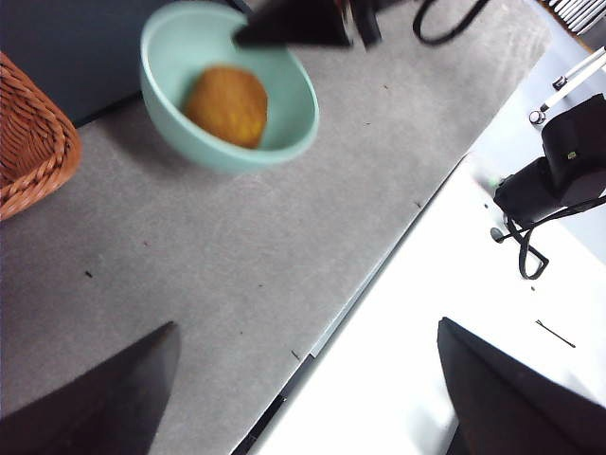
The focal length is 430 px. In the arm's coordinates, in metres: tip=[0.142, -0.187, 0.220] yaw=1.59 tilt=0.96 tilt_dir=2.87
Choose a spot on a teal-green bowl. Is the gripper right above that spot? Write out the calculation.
Teal-green bowl: at (186, 38)
Where the gripper would land: (198, 422)
Offset right in the image ~ -0.054 m
Offset up in the image ~ 0.251 m
Image right, in the arm's axes = (cos(yaw), sin(yaw)) = (cos(1.59), sin(1.59)) = (-0.019, 1.000)
Image up, in the arm's axes = (-sin(yaw), cos(yaw)) = (-1.000, -0.019)
Move = offset right * image right + offset up * image up = -0.054 * (-0.019, 1.000) + 0.251 * (-1.000, -0.019) = (-0.250, -0.059) m
Goal = tip + move = (0.142, -0.187) + (-0.250, -0.059) = (-0.108, -0.246) m
Distance to move = sqrt((-0.250)**2 + (-0.059)**2) = 0.257 m
Lined up (within 0.02 m)? 0.257 >= 0.02, so no
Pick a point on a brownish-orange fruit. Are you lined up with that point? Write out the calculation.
Brownish-orange fruit: at (225, 104)
Where the gripper would land: (198, 422)
Offset right in the image ~ -0.018 m (measured in the arm's xy plane; from this camera angle, the point appears right of the landing spot)
Offset up in the image ~ 0.206 m
Image right, in the arm's axes = (cos(yaw), sin(yaw)) = (cos(1.59), sin(1.59)) = (-0.019, 1.000)
Image up, in the arm's axes = (-sin(yaw), cos(yaw)) = (-1.000, -0.019)
Move = offset right * image right + offset up * image up = -0.018 * (-0.019, 1.000) + 0.206 * (-1.000, -0.019) = (-0.206, -0.022) m
Goal = tip + move = (0.142, -0.187) + (-0.206, -0.022) = (-0.064, -0.209) m
Distance to move = sqrt((-0.206)**2 + (-0.022)**2) = 0.207 m
Lined up (within 0.02 m)? 0.207 >= 0.02, so no
